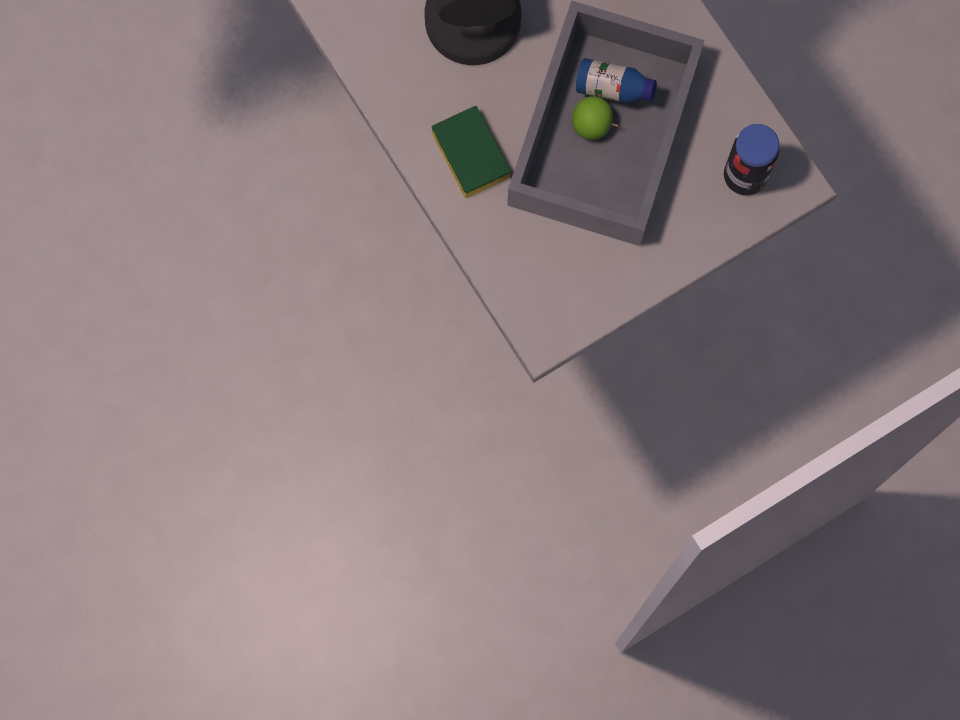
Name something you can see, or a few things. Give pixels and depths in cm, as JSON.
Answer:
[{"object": "sponge", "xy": [471, 151], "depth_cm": 282.8}, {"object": "jar", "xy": [751, 159], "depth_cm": 271.2}]

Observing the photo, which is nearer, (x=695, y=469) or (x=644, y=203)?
(x=644, y=203)

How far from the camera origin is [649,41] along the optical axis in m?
2.851

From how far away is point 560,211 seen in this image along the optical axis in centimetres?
278.9

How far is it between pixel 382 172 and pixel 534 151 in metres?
0.991

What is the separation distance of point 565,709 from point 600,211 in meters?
1.159

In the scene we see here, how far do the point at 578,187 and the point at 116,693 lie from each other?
1375 millimetres

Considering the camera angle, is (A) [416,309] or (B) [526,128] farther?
(A) [416,309]

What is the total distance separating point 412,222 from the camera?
3772 mm

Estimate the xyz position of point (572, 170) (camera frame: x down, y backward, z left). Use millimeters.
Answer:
(-274, -2850, -134)

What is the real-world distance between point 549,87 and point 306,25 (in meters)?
0.386

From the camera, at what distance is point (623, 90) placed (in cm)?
280.1

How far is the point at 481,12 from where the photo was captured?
2733 millimetres

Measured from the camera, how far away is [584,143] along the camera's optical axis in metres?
2.859

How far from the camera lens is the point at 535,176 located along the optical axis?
2.848m

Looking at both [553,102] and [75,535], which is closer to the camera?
[553,102]

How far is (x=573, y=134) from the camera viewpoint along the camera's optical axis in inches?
112.70

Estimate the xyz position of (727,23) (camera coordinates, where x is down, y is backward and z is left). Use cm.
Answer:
(-66.1, -386.6, -48.6)
